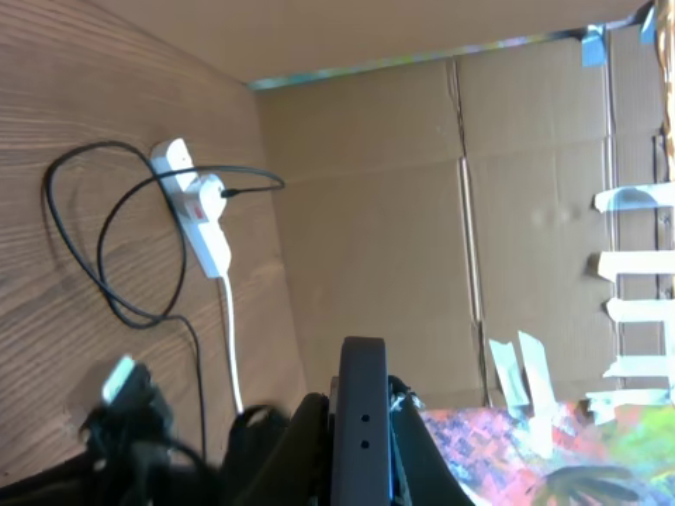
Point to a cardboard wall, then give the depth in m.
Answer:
(447, 211), 1.043 m

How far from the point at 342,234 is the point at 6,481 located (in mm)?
834

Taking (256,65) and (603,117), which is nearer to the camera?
(256,65)

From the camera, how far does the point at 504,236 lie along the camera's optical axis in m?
1.037

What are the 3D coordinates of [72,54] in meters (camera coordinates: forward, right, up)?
(0.446, -0.262, 0.196)

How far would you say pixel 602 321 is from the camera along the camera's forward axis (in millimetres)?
1044

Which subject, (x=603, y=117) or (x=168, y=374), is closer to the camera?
(x=168, y=374)

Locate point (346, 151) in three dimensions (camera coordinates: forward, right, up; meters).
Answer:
(1.047, 0.020, 0.233)

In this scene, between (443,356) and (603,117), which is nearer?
(603,117)

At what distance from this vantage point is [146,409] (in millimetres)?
276

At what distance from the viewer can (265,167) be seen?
1055mm

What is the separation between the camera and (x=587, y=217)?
1001mm

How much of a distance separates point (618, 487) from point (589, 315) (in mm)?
467

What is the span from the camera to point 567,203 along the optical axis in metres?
1.001

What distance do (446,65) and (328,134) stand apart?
0.294 m

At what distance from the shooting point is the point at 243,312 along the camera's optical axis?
0.810 metres

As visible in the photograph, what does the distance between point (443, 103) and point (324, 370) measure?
2.285 feet

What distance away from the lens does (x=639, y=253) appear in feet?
3.289
